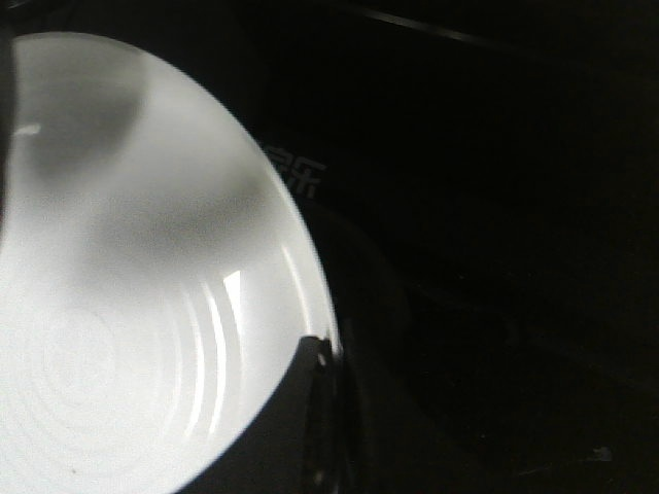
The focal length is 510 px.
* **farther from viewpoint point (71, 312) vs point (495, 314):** Point (495, 314)
